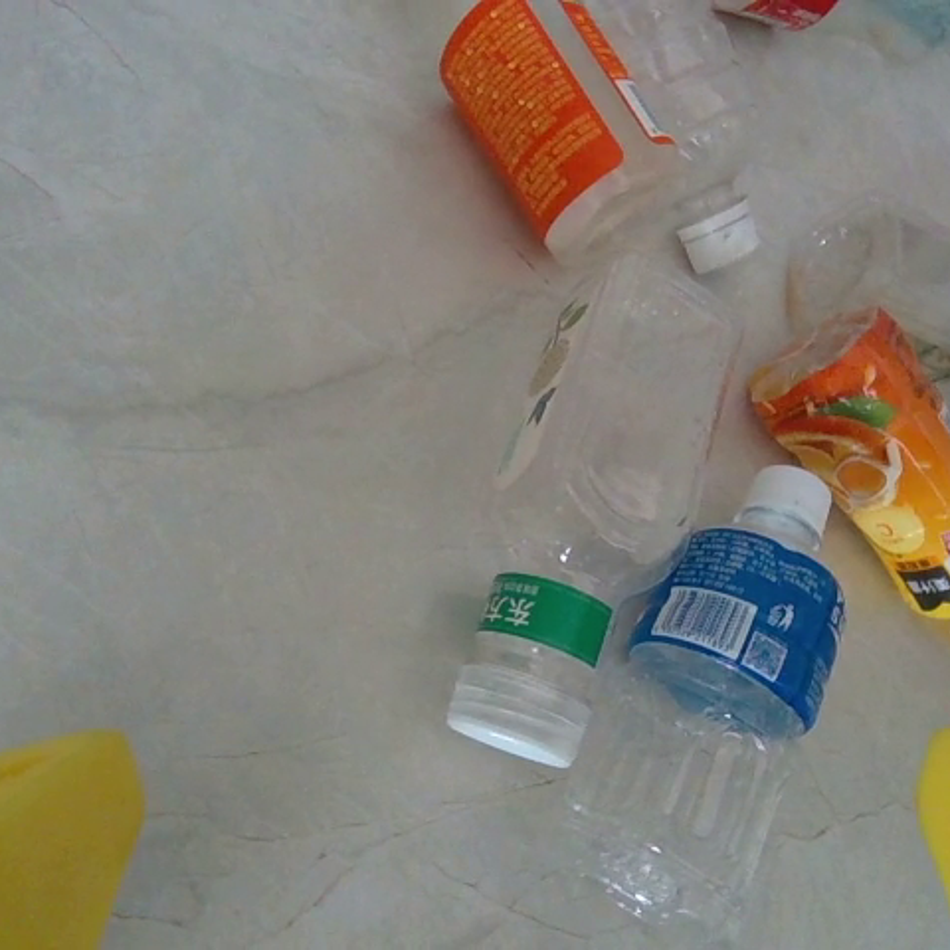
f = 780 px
Prompt: What side-to-side motion aligns the claw with the orange-label bottle at pixel 852,404? Spell it out.
Response: Right by five inches.

Prompt: the depth at the orange-label bottle at pixel 852,404? Spell it out.
Response: Twelve inches.

